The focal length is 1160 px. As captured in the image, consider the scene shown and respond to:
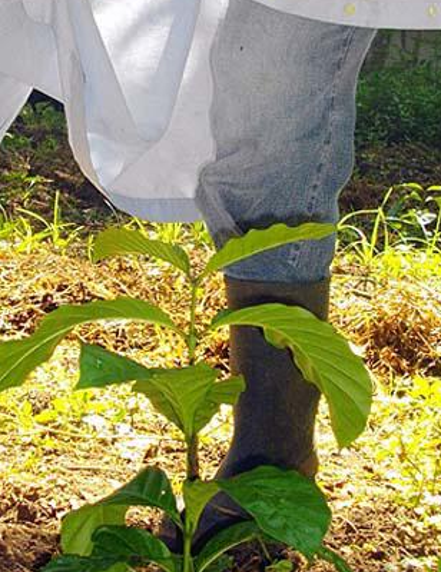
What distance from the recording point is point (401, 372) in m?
2.30

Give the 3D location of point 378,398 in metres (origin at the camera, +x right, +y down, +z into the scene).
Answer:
(0.28, 0.20, 2.13)

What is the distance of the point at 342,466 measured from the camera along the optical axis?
1845 mm

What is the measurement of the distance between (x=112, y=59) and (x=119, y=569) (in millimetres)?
739

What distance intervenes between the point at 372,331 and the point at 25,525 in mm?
988

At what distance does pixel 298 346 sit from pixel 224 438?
655 millimetres

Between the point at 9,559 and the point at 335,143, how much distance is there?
2.27ft

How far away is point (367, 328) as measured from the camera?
7.86ft

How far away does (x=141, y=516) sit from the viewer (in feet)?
5.52

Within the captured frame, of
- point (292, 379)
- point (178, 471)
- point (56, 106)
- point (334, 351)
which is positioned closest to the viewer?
point (334, 351)

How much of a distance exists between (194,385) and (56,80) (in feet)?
1.71

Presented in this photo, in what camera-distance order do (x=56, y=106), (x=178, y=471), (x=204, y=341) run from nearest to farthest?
(x=178, y=471)
(x=204, y=341)
(x=56, y=106)

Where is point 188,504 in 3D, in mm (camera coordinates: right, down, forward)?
(-37, 247, 1339)

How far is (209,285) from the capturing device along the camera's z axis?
2625 mm

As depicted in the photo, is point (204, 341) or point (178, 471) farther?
point (204, 341)

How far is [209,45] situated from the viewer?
1.67 metres

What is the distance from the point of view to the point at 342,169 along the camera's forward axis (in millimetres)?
1533

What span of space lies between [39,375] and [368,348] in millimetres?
673

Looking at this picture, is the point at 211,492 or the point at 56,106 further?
the point at 56,106

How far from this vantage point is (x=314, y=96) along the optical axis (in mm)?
1474

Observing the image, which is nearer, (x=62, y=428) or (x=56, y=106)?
(x=62, y=428)

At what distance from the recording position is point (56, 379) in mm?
2097

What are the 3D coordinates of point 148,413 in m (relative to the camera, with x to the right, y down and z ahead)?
(-0.12, 0.22, 2.00)
